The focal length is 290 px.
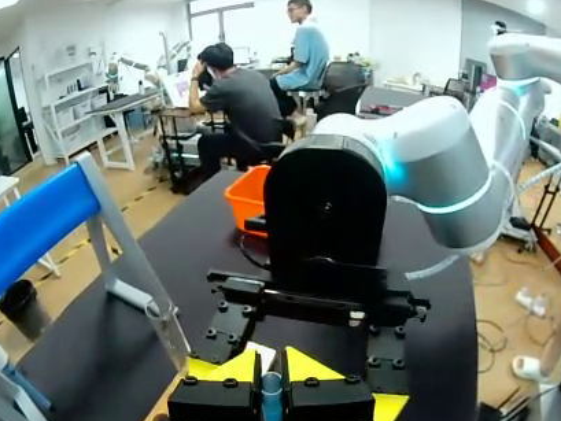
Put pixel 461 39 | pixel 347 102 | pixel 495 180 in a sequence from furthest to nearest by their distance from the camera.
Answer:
pixel 461 39 → pixel 347 102 → pixel 495 180

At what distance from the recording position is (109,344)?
0.37 meters

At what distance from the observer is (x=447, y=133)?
214 mm

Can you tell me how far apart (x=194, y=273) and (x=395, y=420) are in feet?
1.35

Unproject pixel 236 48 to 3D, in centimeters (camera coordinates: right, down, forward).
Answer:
(-80.7, -316.3, 498.8)

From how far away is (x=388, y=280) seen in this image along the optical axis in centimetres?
16.7

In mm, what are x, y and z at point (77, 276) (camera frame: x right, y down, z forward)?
(-1342, 401, 1553)

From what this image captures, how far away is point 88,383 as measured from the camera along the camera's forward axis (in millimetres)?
302

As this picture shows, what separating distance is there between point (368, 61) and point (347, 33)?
823mm

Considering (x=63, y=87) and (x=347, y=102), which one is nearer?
(x=347, y=102)

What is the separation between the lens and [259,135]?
185.9cm

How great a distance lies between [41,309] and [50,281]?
1.365 feet

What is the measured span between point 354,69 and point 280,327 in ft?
10.40

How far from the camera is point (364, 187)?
0.15 metres

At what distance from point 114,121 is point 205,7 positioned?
3.10 metres

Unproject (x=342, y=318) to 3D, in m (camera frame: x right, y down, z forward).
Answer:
(0.038, 0.065, 0.164)

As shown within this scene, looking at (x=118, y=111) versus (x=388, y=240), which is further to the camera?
(x=118, y=111)

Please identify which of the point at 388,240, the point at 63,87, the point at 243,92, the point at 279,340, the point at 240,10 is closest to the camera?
the point at 279,340

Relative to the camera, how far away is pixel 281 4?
434.0 centimetres

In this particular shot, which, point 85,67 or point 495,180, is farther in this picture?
point 85,67

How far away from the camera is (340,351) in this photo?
0.37 metres

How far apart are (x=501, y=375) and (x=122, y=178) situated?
3.49 metres

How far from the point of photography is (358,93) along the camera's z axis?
145.7 centimetres
